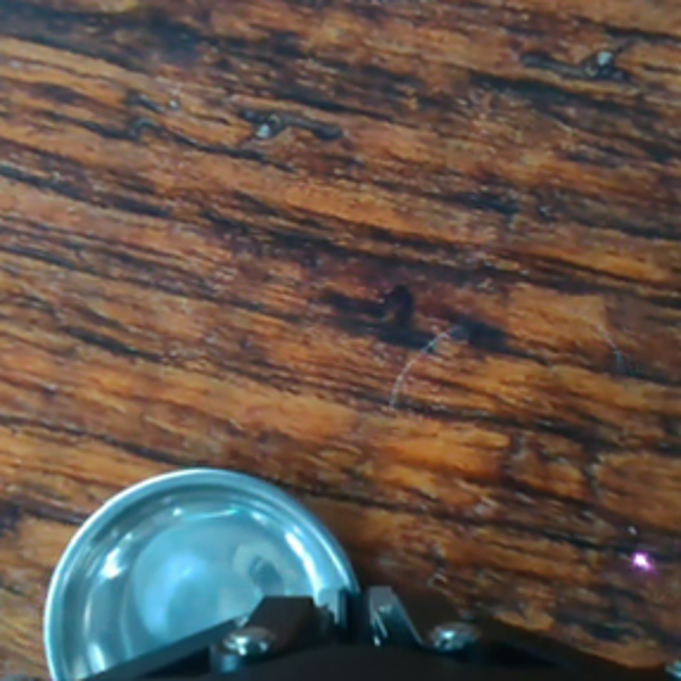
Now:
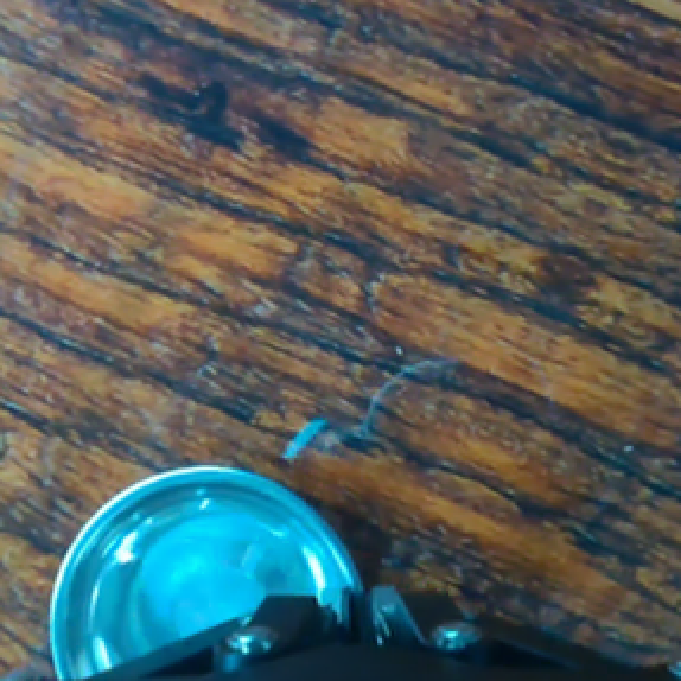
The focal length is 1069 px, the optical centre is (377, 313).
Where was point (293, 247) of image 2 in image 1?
[504, 441]
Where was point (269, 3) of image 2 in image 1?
[440, 199]
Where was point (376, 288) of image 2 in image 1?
[597, 470]
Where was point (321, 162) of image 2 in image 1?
[520, 350]
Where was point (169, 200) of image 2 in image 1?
[370, 412]
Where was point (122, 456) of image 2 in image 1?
hidden
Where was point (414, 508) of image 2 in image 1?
out of view
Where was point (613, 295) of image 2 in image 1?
out of view
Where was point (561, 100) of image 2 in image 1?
out of view
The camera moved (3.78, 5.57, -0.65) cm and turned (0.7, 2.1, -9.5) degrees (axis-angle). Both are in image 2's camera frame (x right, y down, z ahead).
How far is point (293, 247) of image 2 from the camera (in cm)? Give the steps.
Same point in image 1: (504, 441)
Lens distortion: small
Corrected for the turn = (504, 441) rotated by (-0.7, -2.1, 9.5) degrees = (441, 470)
Disparity in y = 470 - 247 = 223 px
Pixels from centre = 470 - 313 = 157 px
Depth = (focal length · move down - pixels from centre · move ahead) / disparity = (1069 · 5.57 - 157 · (-0.65)) / 223 = (5954.33 - (-102.05)) / 223 = 6056.38 / 223 = 27.2 cm
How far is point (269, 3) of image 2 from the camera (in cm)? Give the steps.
Same point in image 1: (440, 199)
Lens distortion: small
Corrected for the turn = (440, 199) rotated by (-0.7, -2.1, 9.5) degrees = (418, 221)
Disparity in y = 221 - 3 = 218 px
Pixels from centre = 221 - 313 = -92 px
Depth = (focal length · move down - pixels from centre · move ahead) / disparity = (1069 · 5.57 - (-92) · (-0.65)) / 218 = (5954.33 - 59.8) / 218 = 5894.53 / 218 = 27.0 cm
